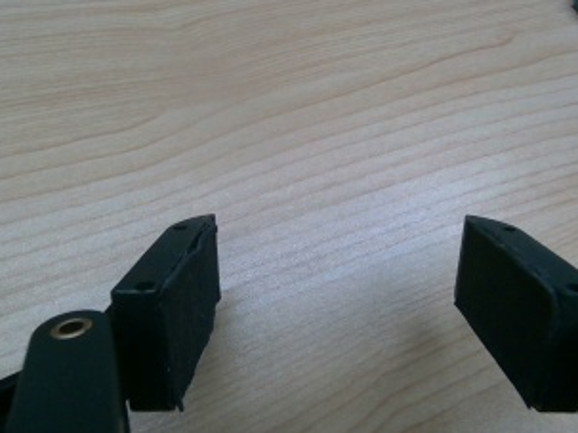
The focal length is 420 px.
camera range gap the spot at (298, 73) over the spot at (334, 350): 57 millimetres
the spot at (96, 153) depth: 137 millimetres
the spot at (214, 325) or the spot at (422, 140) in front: the spot at (214, 325)
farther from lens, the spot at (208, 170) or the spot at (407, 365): the spot at (208, 170)
